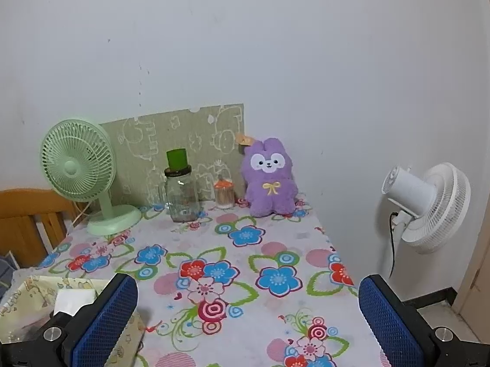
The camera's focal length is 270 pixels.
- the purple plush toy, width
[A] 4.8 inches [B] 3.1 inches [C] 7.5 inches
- [A] 4.8 inches
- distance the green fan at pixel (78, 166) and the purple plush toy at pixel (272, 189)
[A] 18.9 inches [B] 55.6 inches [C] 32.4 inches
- [A] 18.9 inches
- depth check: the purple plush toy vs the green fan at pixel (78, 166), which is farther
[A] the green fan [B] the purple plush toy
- [B] the purple plush toy
